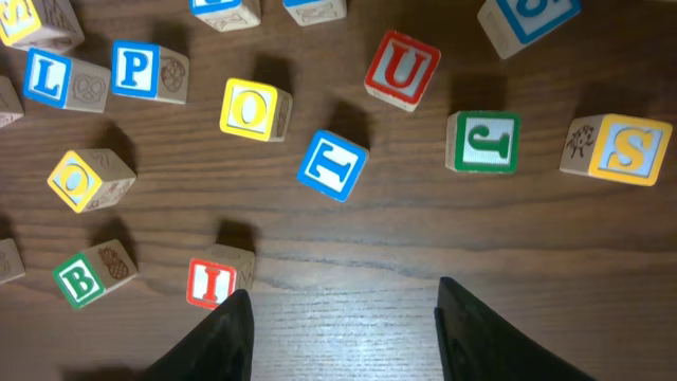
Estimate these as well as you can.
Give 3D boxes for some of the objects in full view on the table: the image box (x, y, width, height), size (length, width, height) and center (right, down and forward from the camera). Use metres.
1. wooden letter block: [560, 114, 113, 72]; [0.033, 0.030, 0.031]; [0.138, -0.021, 0.177] m
2. wooden letter block: [220, 78, 73, 64]; [0.034, 0.030, 0.031]; [-0.045, -0.046, 0.201] m
3. wooden letter block: [111, 40, 78, 64]; [0.034, 0.030, 0.030]; [-0.112, -0.071, 0.208] m
4. wooden letter block: [48, 149, 88, 64]; [0.034, 0.033, 0.031]; [-0.158, -0.008, 0.223] m
5. wooden letter block: [53, 239, 85, 70]; [0.033, 0.032, 0.030]; [-0.163, 0.056, 0.233] m

